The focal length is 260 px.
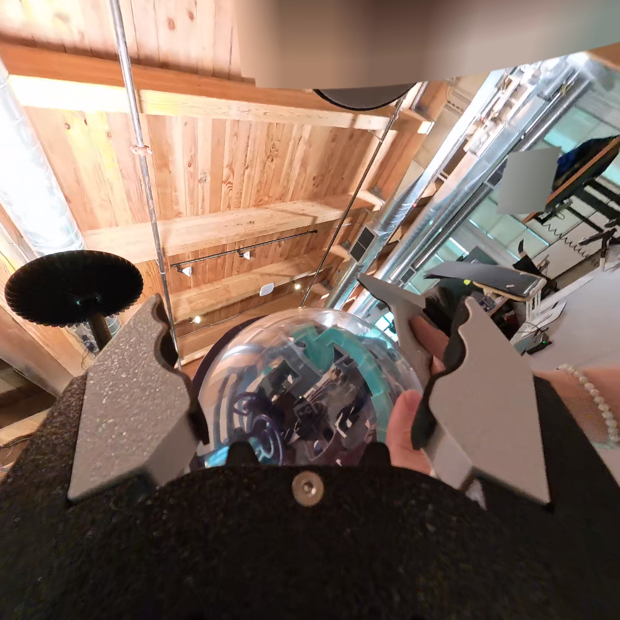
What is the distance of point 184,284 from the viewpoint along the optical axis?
3.650 meters

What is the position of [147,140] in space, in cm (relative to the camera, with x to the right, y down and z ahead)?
(-131.3, -136.5, 210.0)

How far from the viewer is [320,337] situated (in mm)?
170

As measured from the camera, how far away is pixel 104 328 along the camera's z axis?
3.126 feet

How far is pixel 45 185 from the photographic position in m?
1.310

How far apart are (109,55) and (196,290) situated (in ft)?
8.375

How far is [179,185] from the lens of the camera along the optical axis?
8.291 ft

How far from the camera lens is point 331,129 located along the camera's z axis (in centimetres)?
311.1

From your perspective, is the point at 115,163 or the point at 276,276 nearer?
the point at 115,163

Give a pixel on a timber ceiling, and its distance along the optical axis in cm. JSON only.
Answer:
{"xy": [234, 167], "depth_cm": 273.5}

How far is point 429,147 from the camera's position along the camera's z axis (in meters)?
3.345

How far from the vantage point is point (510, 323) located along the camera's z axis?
3690 millimetres

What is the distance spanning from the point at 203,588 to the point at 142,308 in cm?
9.9

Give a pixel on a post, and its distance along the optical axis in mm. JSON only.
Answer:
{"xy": [74, 288], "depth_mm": 959}

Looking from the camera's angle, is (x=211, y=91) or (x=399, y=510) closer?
(x=399, y=510)

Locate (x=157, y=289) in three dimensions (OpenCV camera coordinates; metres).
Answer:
(-2.001, -0.268, 3.404)

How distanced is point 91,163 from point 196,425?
2790 mm

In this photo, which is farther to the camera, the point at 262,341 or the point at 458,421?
the point at 262,341

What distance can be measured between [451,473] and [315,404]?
0.095 meters
